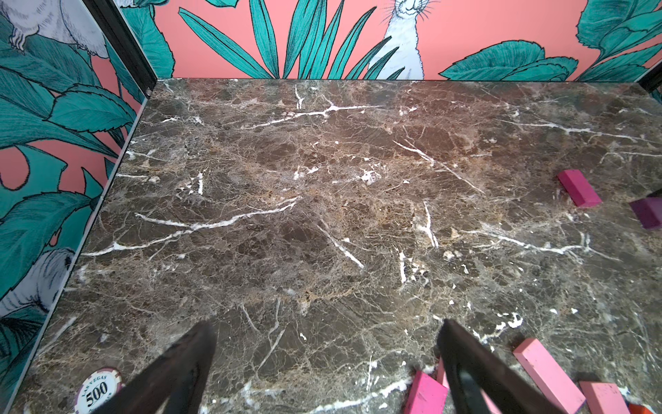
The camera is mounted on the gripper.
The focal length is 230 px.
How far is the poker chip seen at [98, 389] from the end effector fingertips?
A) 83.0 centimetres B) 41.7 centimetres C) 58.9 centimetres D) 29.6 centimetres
D
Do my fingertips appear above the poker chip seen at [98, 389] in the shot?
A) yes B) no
A
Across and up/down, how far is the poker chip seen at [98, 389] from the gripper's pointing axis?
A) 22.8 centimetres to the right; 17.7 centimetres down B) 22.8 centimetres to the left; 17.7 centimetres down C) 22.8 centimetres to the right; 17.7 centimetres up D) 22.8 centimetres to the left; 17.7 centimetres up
B
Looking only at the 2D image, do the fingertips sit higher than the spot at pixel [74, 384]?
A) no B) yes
B
